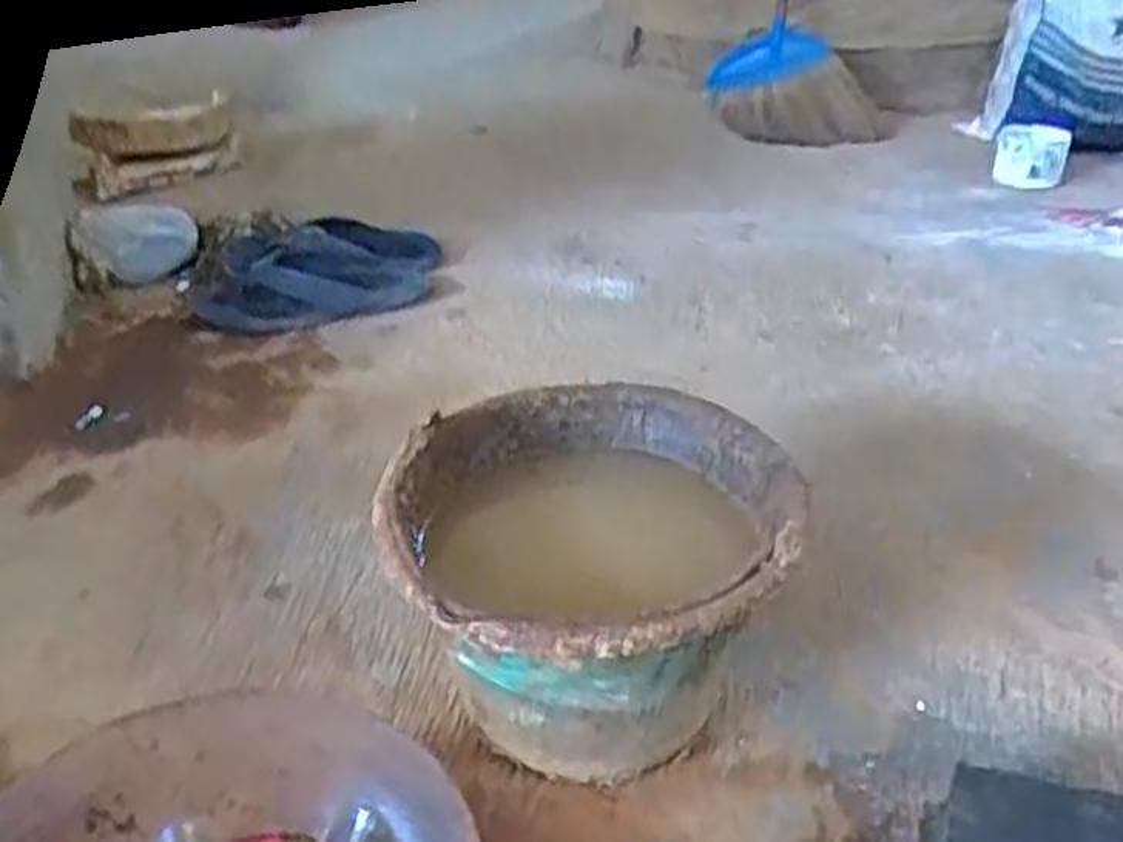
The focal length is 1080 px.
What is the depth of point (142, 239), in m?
1.32
